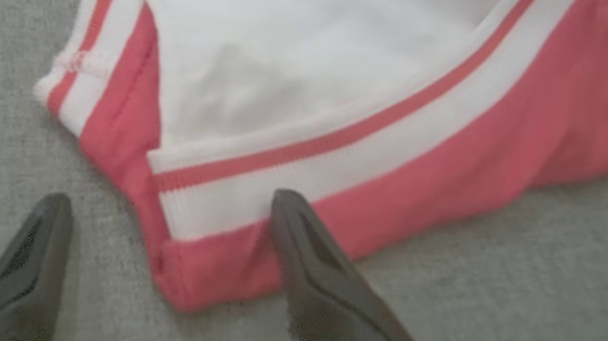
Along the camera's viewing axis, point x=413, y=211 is 12.4 cm out.
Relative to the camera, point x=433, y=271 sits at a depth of 12.4 cm.
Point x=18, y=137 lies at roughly 9.7 cm from the camera.
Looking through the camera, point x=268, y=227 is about 10.7 cm away.
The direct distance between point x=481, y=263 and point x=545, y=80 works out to 6.6 cm.
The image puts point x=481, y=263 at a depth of 13.0 cm.
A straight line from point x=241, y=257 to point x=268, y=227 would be 0.9 cm long.
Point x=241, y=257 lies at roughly 10.1 cm from the camera.
